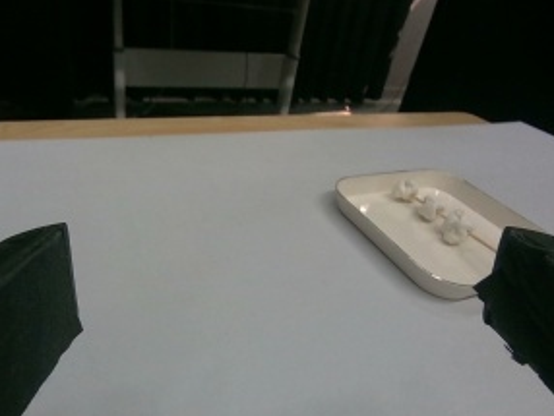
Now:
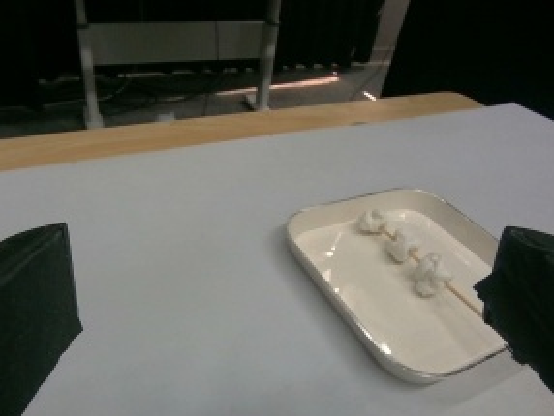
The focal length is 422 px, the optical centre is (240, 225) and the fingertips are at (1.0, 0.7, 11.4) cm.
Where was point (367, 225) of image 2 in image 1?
[400, 193]
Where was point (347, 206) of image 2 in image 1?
[383, 179]
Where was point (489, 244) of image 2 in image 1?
[503, 215]
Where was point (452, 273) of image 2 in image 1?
[474, 225]
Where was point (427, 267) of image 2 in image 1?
[452, 220]
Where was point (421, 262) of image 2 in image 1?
[447, 217]
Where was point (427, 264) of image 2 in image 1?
[452, 218]
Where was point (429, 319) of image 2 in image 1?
[455, 261]
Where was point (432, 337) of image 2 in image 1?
[459, 272]
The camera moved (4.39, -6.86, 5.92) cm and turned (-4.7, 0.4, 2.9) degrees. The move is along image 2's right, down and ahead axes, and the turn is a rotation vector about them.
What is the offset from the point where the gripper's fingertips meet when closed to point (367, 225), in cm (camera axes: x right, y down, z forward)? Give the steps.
In image 1: (400, 193)
Lens distortion: small
Corrected for the turn = (400, 193) rotated by (4.7, -0.4, -2.9) degrees = (396, 150)
Shift in y = 150 - 225 = -75 px
Pixels from centre = 150 - 225 = -75 px
Depth = (focal length * move down - pixels from centre * move ahead) / shift = (422 * (-6.86) - (-75) * 5.92) / (-75) = (-2894.92 - (-444)) / (-75) = -2450.92 / (-75) = 32.7 cm
Right of the camera = (x - centre x) * depth / focal length = (367 - 240) * 32.7 / 422 = 9.8 cm
Down from the camera = (y - centre y) * depth / focal length = (225 - 225) * 32.7 / 422 = 0.0 cm
Offset = (right, down, depth) - fingertips = (9.8, 0.0, 32.7) - (1.0, 0.7, 11.4) = (8.8, -0.7, 21.3) cm
Between the fingers? no
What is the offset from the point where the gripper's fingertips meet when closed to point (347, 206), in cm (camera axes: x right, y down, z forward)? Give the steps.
In image 1: (383, 179)
Lens distortion: small
Corrected for the turn = (383, 179) rotated by (4.7, -0.4, -2.9) degrees = (378, 137)
Shift in y = 137 - 206 = -69 px
Pixels from centre = 137 - 225 = -88 px
Depth = (focal length * move down - pixels from centre * move ahead) / shift = (422 * (-6.86) - (-88) * 5.92) / (-69) = (-2894.92 - (-520.96)) / (-69) = -2373.96 / (-69) = 34.4 cm
Right of the camera = (x - centre x) * depth / focal length = (347 - 240) * 34.4 / 422 = 8.7 cm
Down from the camera = (y - centre y) * depth / focal length = (206 - 225) * 34.4 / 422 = -1.5 cm
Offset = (right, down, depth) - fingertips = (8.7, -1.5, 34.4) - (1.0, 0.7, 11.4) = (7.7, -2.2, 23.0) cm
Between the fingers? no
